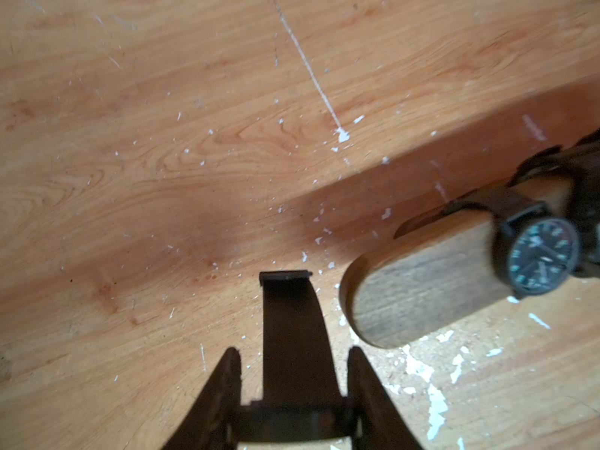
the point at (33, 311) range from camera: 0.207 m
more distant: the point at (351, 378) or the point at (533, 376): the point at (533, 376)
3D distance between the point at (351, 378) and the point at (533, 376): 0.253 m
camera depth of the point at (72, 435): 0.197 m
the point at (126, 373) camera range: 0.213 m
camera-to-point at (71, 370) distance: 0.209 m
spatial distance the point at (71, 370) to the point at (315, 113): 0.291 m
